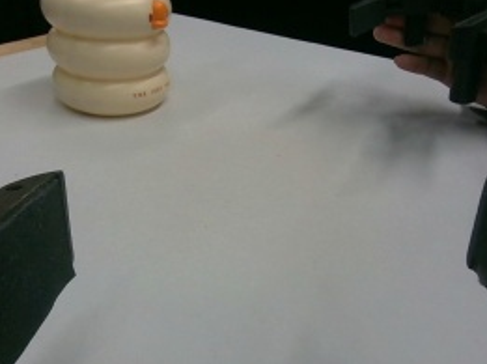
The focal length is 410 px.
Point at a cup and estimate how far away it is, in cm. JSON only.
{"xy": [107, 12], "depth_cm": 30.0}
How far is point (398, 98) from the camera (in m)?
0.45
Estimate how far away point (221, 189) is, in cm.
27.4
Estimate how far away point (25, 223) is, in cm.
7.5
